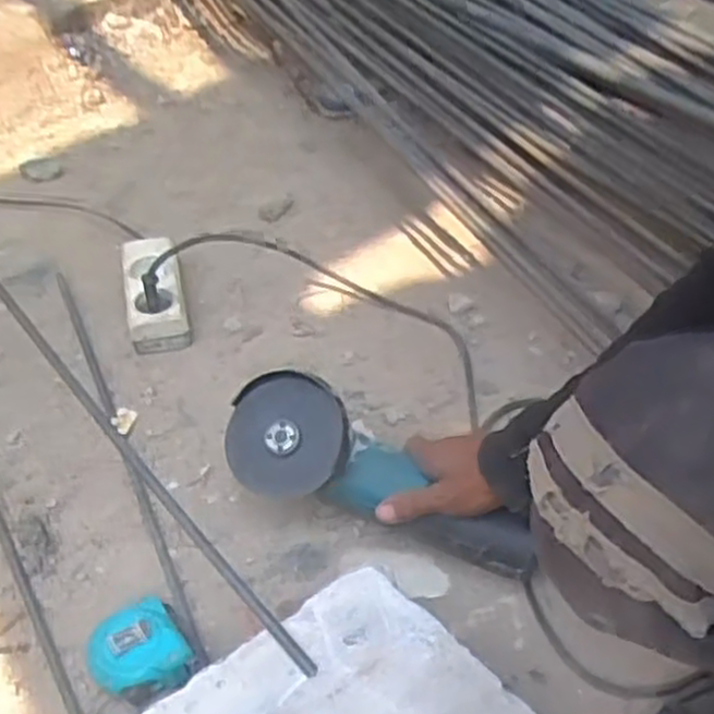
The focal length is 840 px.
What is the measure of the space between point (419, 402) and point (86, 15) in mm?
867

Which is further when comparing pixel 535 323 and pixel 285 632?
pixel 535 323

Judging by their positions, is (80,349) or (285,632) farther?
(80,349)

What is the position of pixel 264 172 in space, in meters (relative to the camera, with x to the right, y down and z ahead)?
(-0.111, -0.215, 1.077)

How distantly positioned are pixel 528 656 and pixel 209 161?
77.5 cm

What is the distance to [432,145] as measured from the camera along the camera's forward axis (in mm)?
1057

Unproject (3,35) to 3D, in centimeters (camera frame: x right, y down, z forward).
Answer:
(-48.7, -43.1, 126.2)

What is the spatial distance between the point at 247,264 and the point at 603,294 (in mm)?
382

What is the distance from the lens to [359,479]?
676mm

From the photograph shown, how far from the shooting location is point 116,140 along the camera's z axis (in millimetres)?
1171

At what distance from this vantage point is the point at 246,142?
1150mm

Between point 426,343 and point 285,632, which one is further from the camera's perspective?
point 426,343

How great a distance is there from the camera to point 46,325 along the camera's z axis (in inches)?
35.87

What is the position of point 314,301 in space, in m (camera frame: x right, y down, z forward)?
(-0.044, -0.052, 0.914)

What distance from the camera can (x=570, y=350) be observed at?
84.5 cm

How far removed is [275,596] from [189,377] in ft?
0.888

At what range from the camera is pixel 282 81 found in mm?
1255

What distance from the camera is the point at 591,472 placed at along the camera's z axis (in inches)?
11.49

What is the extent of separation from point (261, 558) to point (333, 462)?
0.111 meters

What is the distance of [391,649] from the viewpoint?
518 millimetres

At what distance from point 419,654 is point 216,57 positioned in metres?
1.010
